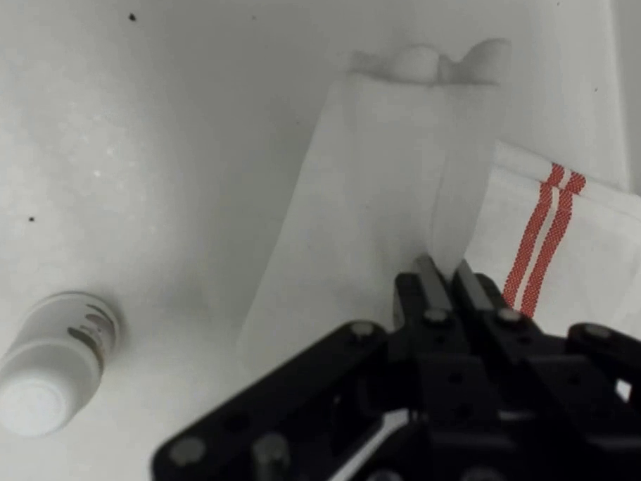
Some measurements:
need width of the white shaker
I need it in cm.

3.8 centimetres

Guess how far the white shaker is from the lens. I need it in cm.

20.7 centimetres

